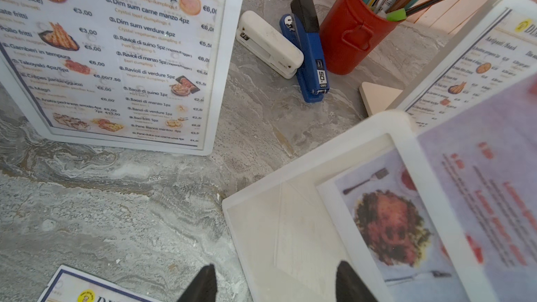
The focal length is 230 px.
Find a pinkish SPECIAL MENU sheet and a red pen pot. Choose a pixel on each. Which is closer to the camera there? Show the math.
Pinkish SPECIAL MENU sheet: pixel (521, 156), depth ~ 8.7 cm
Red pen pot: pixel (352, 32), depth ~ 32.3 cm
Compare the depths: 8.7 < 32.3
Closer: pinkish SPECIAL MENU sheet
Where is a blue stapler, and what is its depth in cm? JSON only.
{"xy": [298, 25], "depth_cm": 34.8}
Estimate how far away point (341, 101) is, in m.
0.383
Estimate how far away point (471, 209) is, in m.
0.098
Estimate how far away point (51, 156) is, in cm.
23.6
